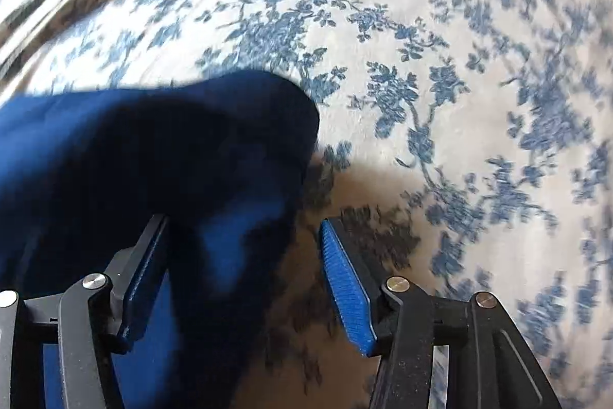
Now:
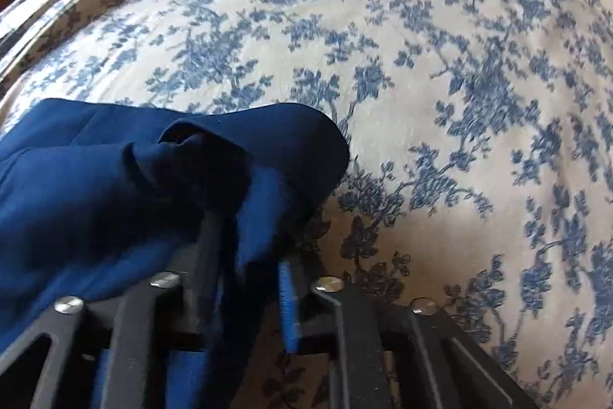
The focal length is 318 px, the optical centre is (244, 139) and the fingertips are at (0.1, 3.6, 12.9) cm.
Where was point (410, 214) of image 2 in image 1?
[491, 229]
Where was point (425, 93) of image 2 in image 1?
[496, 102]
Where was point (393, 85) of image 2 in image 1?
[468, 91]
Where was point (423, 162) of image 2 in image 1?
[500, 175]
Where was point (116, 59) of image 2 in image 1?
[155, 35]
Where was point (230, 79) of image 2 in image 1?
[298, 67]
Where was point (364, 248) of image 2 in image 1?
[451, 264]
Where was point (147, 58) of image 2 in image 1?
[194, 36]
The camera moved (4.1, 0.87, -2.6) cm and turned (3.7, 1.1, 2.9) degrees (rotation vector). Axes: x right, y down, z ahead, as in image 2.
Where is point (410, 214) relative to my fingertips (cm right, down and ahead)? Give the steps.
In image 1: (491, 229)
Lens distortion: too large to triangulate
Depth by eye ≈ 14.9 cm
Right of the camera ≈ 8.9 cm
Down from the camera ≈ 4.0 cm
Offset = (right, down, depth) - fingertips = (8.9, 4.0, 14.9) - (0.1, 3.6, 12.9) = (8.8, 0.4, 2.0) cm
Would the fingertips close on that exact spot? no
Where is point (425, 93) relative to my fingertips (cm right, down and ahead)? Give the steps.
In image 1: (496, 102)
Lens distortion: too large to triangulate
Depth by eye ≈ 19.4 cm
Right of the camera ≈ 12.6 cm
Down from the camera ≈ -3.2 cm
Offset = (right, down, depth) - fingertips = (12.6, -3.2, 19.4) - (0.1, 3.6, 12.9) = (12.5, -6.8, 6.5) cm
Would the fingertips close on that exact spot? no
